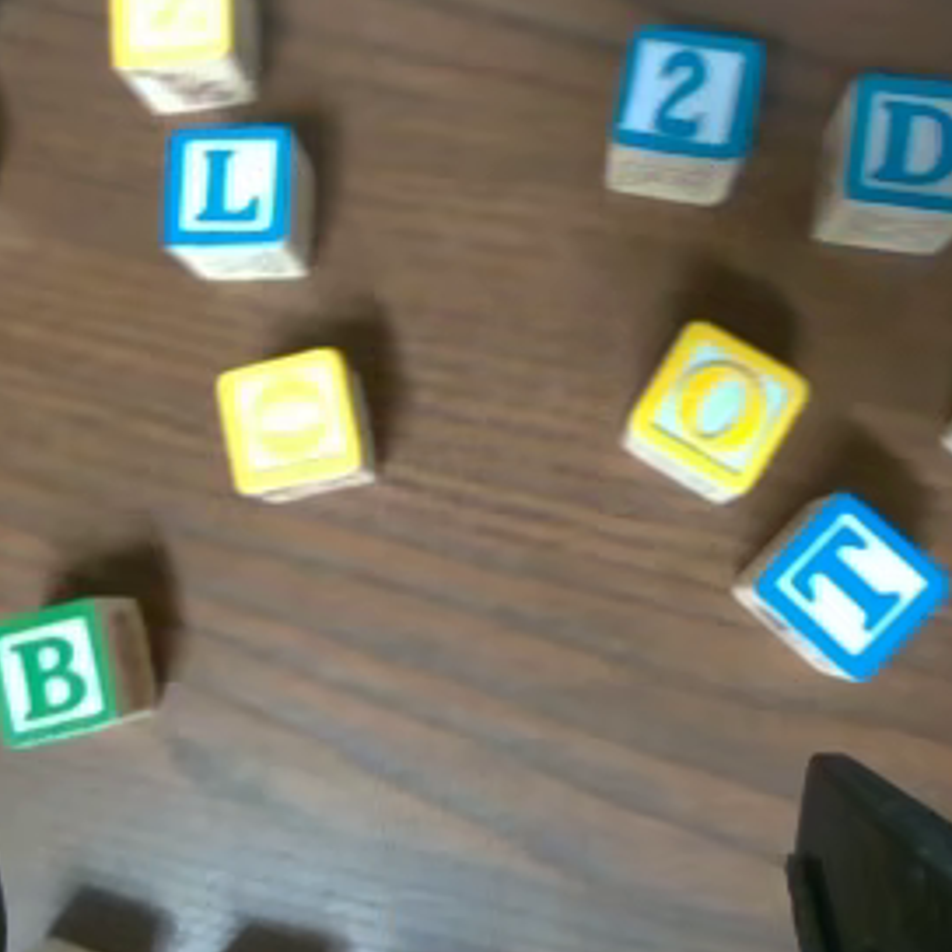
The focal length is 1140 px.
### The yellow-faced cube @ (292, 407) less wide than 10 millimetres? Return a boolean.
false

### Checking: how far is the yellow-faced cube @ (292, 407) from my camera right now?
approx. 267 millimetres

